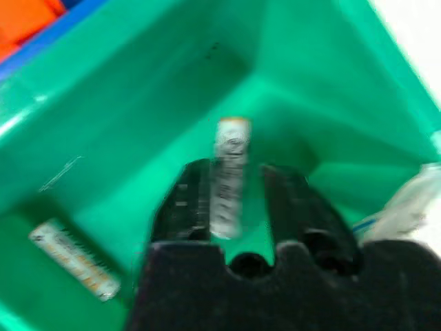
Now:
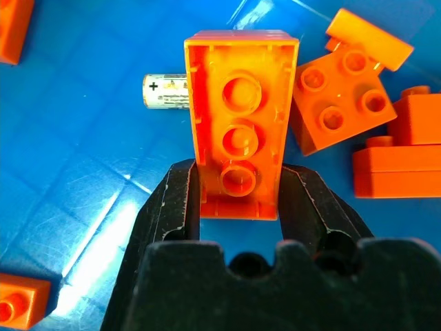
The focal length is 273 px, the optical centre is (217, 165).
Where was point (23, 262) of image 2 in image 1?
out of view
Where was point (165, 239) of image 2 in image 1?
on the gripper
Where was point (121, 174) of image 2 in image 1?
out of view
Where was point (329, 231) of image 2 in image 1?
on the gripper
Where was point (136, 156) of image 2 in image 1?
out of view
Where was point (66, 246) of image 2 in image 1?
out of view
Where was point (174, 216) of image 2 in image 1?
on the gripper
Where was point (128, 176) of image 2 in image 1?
out of view
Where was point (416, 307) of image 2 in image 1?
on the gripper
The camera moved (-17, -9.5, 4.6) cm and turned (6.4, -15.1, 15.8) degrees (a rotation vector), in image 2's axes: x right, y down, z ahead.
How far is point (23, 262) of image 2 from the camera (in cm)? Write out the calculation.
Same point in image 1: out of view, so can't triangulate
Depth by eye ~ 11.7 cm
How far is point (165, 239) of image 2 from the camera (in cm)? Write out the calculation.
Same point in image 1: it moves with the camera, so can't triangulate
Depth by eye ~ 6.2 cm
